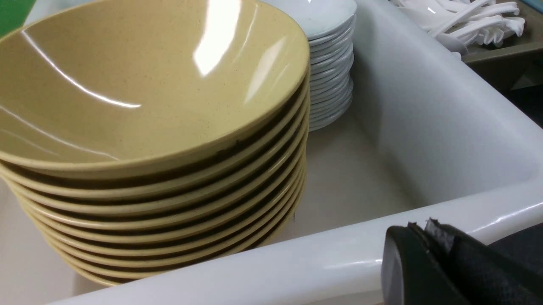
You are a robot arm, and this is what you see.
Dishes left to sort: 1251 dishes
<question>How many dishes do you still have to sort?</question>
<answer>I still have 1251 dishes left to sort.</answer>
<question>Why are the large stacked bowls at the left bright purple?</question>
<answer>They aren't purple; they're yellowish tan.</answer>
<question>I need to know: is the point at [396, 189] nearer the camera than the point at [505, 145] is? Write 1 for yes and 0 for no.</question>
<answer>0</answer>
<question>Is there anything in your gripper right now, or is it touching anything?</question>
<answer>No, I don't see my gripper holding or touching anything.</answer>
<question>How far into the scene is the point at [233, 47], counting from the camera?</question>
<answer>324 mm</answer>
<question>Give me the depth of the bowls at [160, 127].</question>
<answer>323 mm</answer>
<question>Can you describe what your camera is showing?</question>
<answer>A white bin holds a stack of large yellowish-tan bowls and a stack of smaller white dishes, with some white utensil-like items in a tray beyond it and a dark object at the lower right.</answer>
